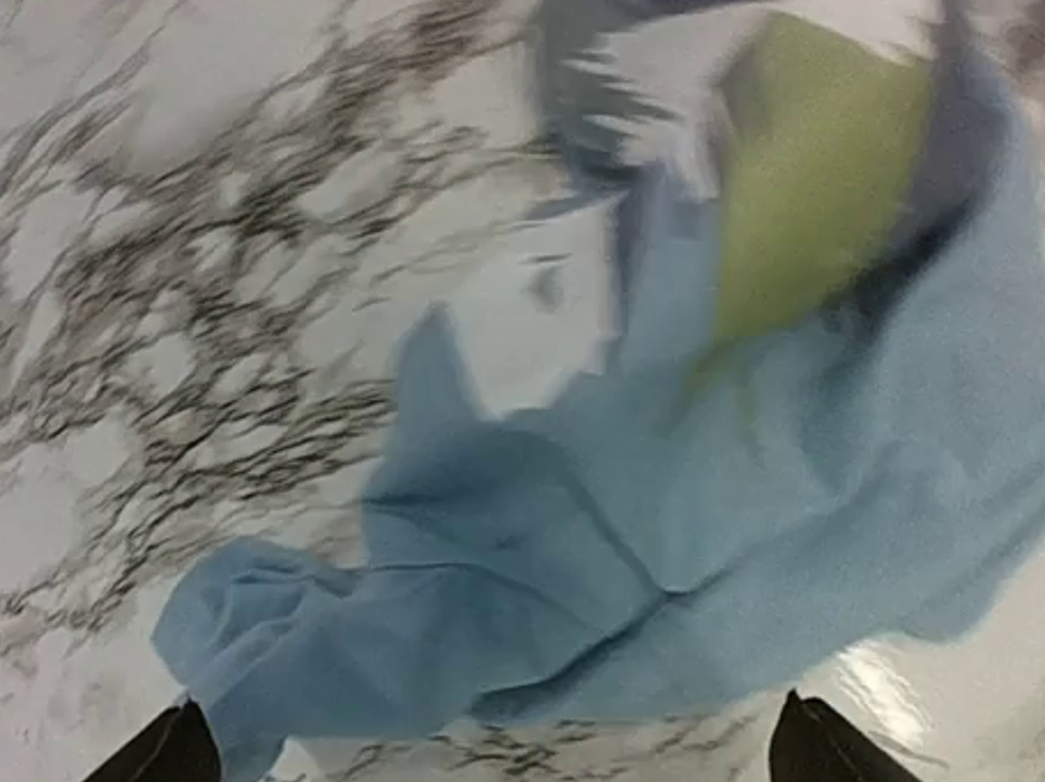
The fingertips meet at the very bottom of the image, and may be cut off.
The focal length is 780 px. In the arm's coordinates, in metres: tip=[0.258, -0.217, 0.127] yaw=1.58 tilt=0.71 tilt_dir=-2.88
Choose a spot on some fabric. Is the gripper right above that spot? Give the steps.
Fabric: pixel (744, 417)
Going straight down, the gripper lands at: (578, 654)
Gap right in the image ~ 0.043 m
Gap up in the image ~ 0.057 m
Image right, in the arm's axes = (cos(yaw), sin(yaw)) = (cos(1.58), sin(1.58)) = (-0.009, 1.000)
Image up, in the arm's axes = (-sin(yaw), cos(yaw)) = (-1.000, -0.009)
Move = gap right * image right + gap up * image up = 0.043 * (-0.009, 1.000) + 0.057 * (-1.000, -0.009) = (-0.057, 0.042) m
Goal = tip + move = (0.258, -0.217) + (-0.057, 0.042) = (0.201, -0.175) m
Distance to move = sqrt((-0.057)**2 + 0.042**2) = 0.071 m
Lined up (within 0.02 m)? 0.071 >= 0.02, so no
